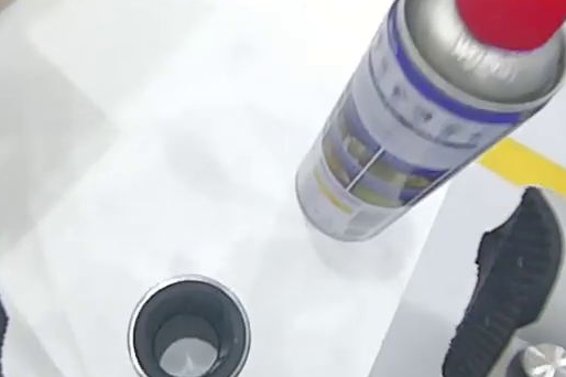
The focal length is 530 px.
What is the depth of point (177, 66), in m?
0.333
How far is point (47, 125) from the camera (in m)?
0.311
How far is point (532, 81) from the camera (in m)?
0.160
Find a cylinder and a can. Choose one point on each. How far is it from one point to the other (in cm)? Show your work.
Cylinder: pixel (187, 336), depth ≈ 28.4 cm
Can: pixel (437, 104), depth ≈ 17.1 cm
Difference across the image ≈ 14.2 cm
Depth difference = 28.4 - 17.1 = 11.3 cm
Straight-line distance = √(difference across the image² + depth difference²) = √(14.2² + 11.3²) = 18.1 cm
